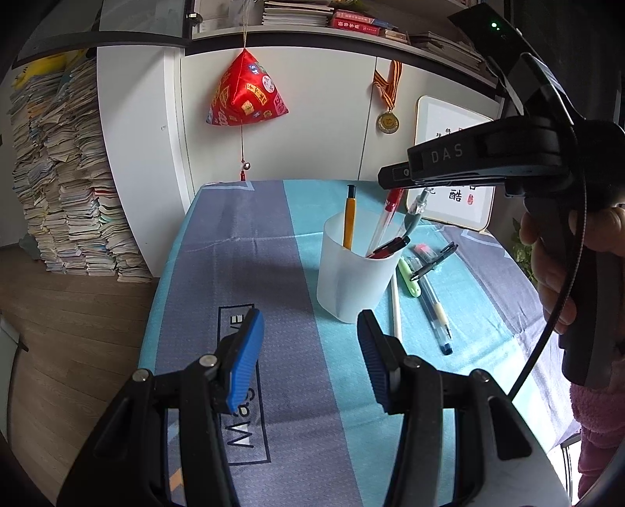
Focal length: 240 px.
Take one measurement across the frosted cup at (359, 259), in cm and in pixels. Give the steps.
Actual size ~ 11.5 cm
Edges: (353, 323), (365, 209)
Size in the image = sqrt((365 - 353)**2 + (323 - 209)**2) = 115 px
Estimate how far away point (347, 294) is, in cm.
21.3
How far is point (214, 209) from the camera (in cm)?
37.7
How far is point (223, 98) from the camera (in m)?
0.398
